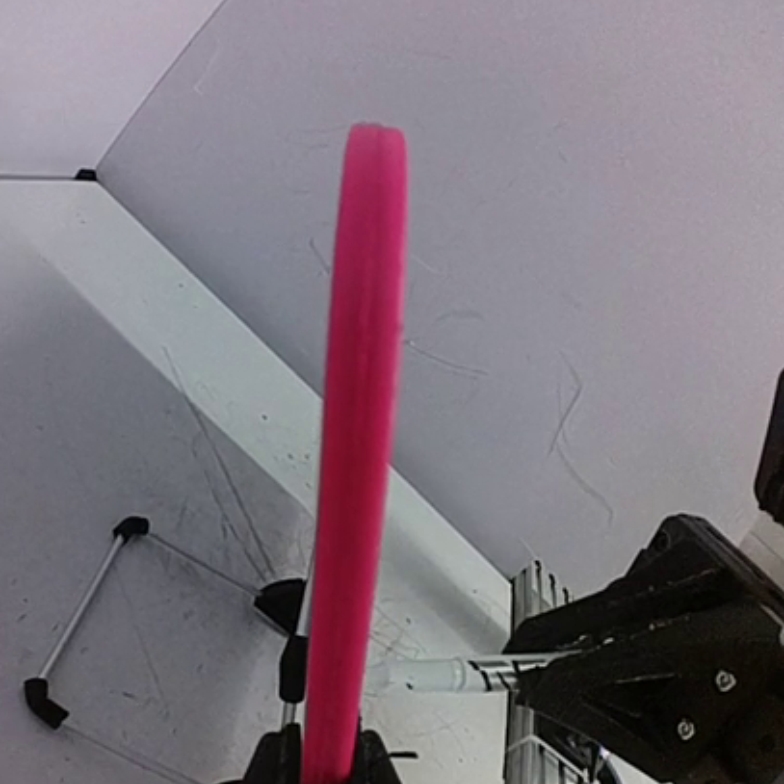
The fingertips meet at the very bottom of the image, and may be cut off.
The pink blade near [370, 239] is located 77 mm from the end effector's fingertips.
